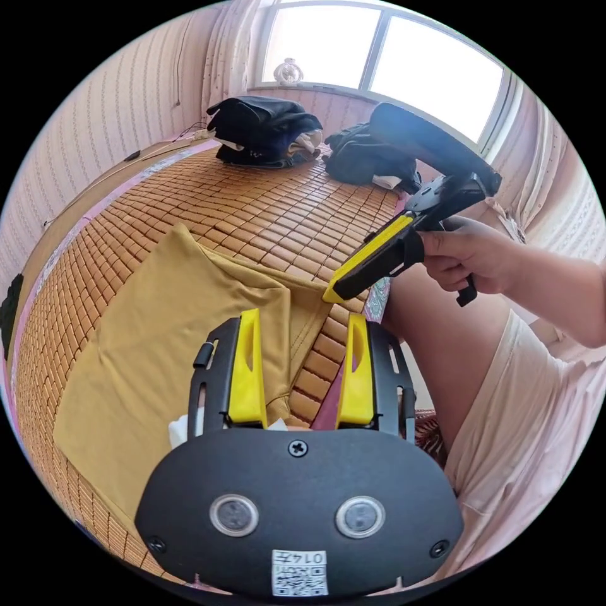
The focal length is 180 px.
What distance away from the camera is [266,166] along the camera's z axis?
418mm

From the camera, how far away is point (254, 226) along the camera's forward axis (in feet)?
0.93

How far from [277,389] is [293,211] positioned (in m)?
0.31

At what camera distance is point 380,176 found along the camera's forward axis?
40.5 cm

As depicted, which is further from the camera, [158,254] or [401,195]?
[401,195]

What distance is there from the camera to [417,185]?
1.322 ft

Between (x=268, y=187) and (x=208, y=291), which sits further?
(x=268, y=187)

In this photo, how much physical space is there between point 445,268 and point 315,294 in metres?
0.15

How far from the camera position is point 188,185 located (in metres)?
0.35

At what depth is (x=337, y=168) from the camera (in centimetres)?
40.6

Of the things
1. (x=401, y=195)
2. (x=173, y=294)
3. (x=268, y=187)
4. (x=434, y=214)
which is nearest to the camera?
(x=434, y=214)

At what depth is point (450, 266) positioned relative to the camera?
12.2 cm

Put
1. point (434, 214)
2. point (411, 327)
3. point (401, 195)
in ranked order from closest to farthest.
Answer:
1. point (434, 214)
2. point (411, 327)
3. point (401, 195)

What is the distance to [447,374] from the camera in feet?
0.63

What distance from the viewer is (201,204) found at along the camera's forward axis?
30.8cm

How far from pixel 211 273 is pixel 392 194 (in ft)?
1.81

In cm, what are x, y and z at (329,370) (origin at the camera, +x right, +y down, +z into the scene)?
(2.7, 6.7, 19.0)

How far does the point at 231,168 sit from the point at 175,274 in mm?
432

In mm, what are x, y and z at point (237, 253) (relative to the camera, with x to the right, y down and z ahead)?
(-102, -86, 251)

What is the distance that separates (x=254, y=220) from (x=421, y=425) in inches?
19.30

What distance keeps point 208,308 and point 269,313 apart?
0.08m

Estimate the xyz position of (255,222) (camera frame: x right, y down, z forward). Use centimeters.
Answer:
(-8.9, -15.7, 28.9)

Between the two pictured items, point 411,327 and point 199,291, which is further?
point 411,327
